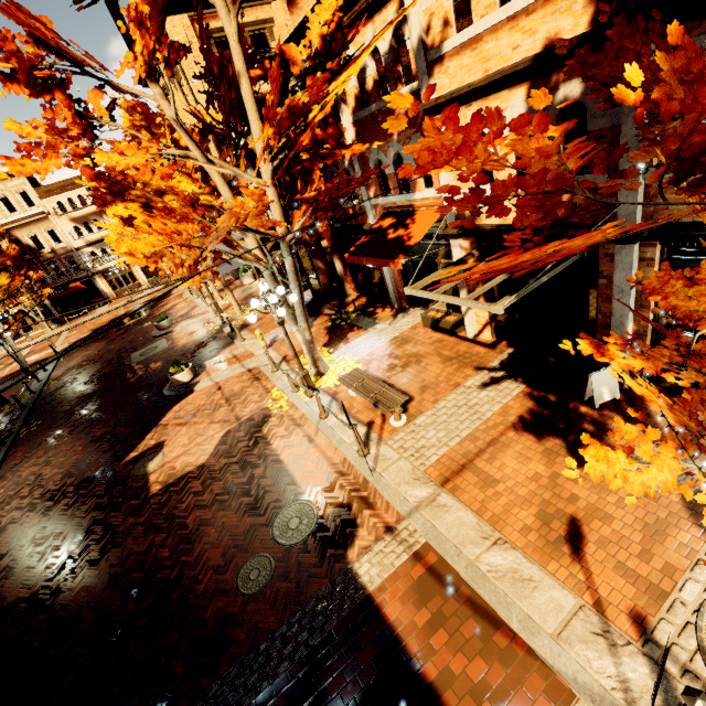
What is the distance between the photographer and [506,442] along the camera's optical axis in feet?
23.5

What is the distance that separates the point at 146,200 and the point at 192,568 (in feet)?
29.5

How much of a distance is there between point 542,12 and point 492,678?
952cm

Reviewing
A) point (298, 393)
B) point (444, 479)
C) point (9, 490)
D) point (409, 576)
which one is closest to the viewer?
point (409, 576)

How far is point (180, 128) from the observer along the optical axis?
798 cm

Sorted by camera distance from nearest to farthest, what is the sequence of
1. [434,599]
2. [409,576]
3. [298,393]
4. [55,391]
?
[434,599] < [409,576] < [298,393] < [55,391]

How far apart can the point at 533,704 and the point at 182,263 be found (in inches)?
352

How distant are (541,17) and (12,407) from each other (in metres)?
26.3

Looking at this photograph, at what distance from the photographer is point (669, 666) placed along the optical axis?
154 inches

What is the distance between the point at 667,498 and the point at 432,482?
3.59m

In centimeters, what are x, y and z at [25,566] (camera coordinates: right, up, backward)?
(-796, -519, -859)

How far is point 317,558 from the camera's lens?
643 cm

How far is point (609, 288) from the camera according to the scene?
687 centimetres

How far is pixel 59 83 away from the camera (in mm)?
8172

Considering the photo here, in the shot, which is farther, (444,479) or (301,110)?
(444,479)

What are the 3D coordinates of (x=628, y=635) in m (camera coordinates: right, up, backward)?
(3.32, -3.41, -4.25)

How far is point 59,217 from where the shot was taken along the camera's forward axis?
1423 inches

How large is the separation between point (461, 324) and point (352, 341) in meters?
4.00

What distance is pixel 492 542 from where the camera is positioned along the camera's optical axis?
5.60 meters

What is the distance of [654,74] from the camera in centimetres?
249

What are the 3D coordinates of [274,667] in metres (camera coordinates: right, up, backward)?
(-1.16, -4.63, -5.19)

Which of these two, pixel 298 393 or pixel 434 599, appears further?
pixel 298 393

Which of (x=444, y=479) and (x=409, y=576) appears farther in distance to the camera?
(x=444, y=479)
